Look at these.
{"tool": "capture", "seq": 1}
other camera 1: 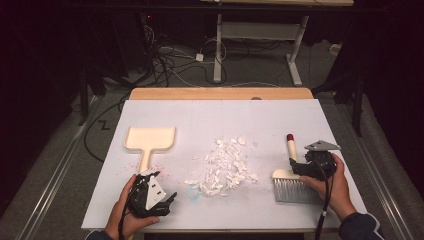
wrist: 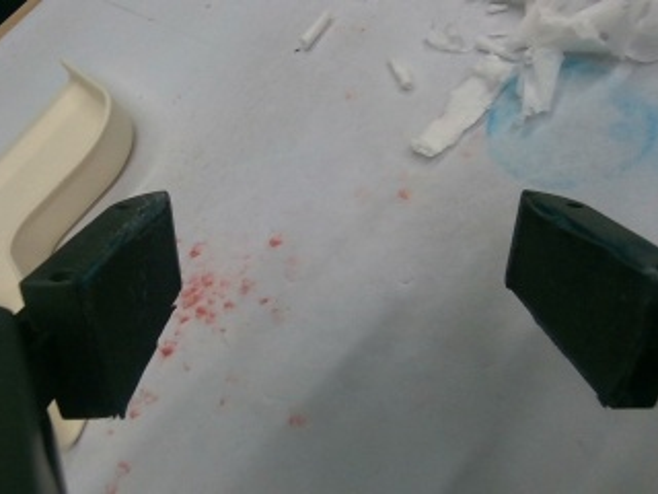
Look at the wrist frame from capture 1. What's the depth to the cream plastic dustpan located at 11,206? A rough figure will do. 22 centimetres
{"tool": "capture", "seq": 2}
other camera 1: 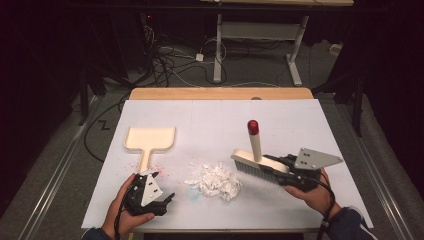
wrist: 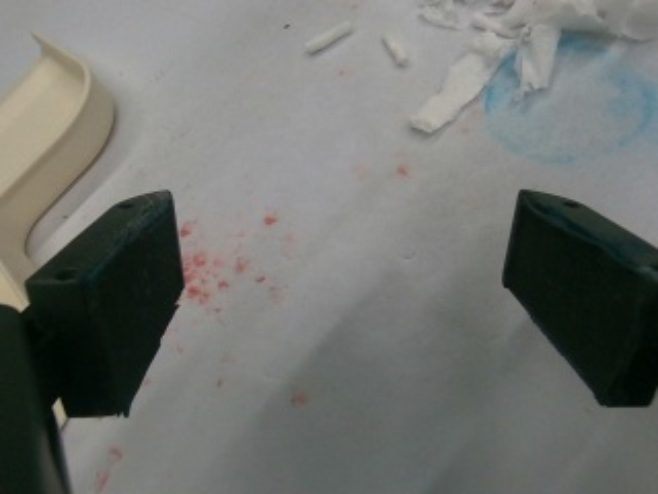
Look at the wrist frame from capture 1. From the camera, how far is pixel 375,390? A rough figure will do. 12 centimetres
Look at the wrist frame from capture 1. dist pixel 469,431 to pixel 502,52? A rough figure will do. 12 centimetres
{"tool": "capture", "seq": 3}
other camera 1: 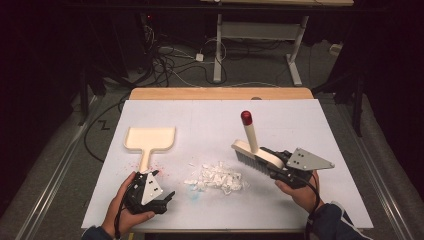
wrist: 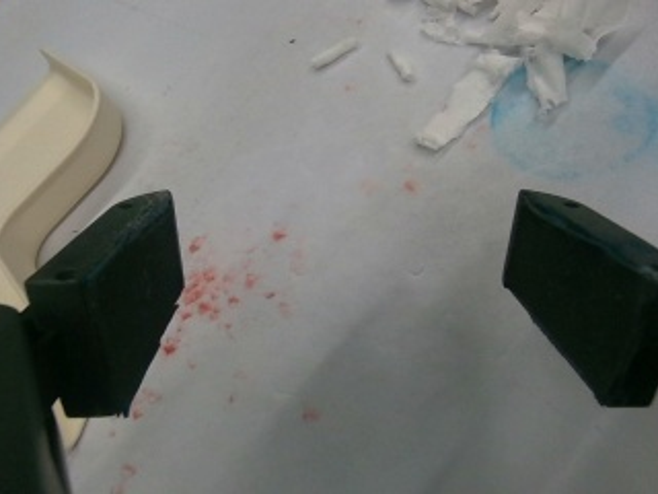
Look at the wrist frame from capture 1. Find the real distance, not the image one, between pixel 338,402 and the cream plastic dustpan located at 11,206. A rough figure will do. 20 centimetres
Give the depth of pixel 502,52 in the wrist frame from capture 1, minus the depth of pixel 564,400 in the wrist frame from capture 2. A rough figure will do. 5 centimetres
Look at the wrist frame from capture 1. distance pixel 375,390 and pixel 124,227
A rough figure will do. 7 centimetres
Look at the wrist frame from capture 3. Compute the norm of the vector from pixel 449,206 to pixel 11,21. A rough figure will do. 33 centimetres
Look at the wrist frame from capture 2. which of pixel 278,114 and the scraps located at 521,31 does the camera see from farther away pixel 278,114
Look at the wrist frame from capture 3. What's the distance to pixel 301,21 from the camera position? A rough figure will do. 20 centimetres
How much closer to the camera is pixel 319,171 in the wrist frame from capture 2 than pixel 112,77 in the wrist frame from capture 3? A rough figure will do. 8 centimetres
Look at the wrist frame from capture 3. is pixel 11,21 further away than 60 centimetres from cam nope
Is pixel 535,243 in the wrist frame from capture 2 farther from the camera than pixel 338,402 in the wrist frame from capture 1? nope
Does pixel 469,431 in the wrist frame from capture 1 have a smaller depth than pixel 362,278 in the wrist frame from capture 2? yep
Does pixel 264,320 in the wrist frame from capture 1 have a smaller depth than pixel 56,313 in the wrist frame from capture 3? nope
